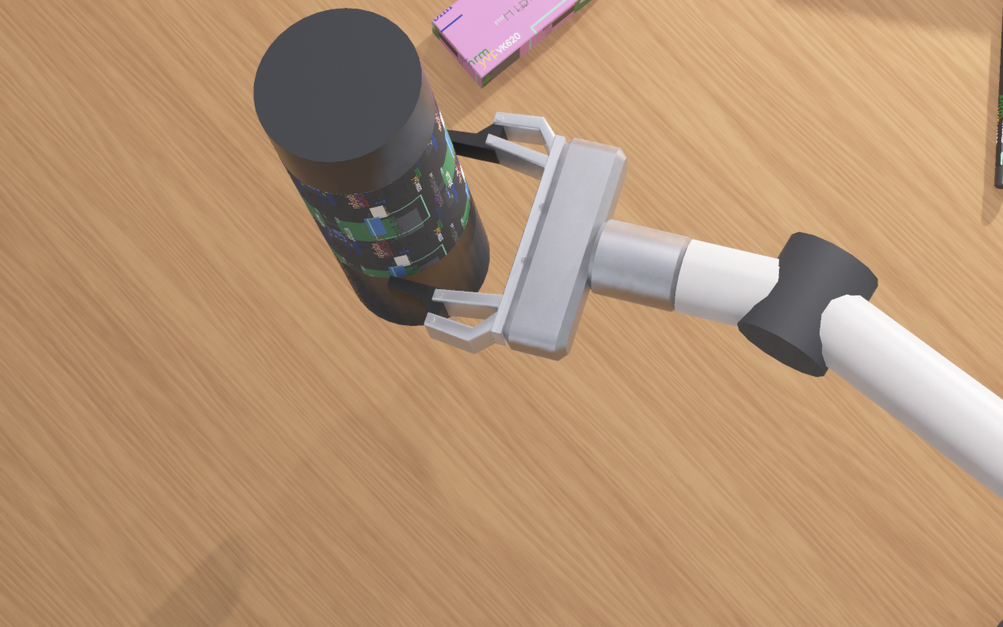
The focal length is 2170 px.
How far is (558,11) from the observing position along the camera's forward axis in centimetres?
146.1

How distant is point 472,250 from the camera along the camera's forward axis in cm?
126.6

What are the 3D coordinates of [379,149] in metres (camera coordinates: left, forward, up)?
(0.061, 1.092, 0.083)

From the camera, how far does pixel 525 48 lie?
4.822ft

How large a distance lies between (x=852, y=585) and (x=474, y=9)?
458mm

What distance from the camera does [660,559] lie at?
4.640 feet

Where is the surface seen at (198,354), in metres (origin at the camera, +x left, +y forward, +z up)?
(0.202, 1.442, -0.027)

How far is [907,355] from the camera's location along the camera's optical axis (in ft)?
3.747

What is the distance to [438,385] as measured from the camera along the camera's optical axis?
4.716ft

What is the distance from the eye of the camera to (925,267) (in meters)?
1.452

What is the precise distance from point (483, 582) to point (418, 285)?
0.896ft

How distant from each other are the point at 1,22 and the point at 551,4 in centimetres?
37.8

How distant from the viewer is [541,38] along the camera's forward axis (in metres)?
1.478

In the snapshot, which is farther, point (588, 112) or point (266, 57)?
point (588, 112)

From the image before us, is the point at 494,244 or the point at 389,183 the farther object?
the point at 494,244

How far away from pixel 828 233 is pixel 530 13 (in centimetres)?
25.0

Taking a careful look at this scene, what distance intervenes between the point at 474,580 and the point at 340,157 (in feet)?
1.355

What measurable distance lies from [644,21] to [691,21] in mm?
32

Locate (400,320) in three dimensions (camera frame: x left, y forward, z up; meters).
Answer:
(0.061, 1.300, -0.004)

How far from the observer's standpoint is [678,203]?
1.461 metres

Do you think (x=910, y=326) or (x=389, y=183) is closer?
(x=389, y=183)
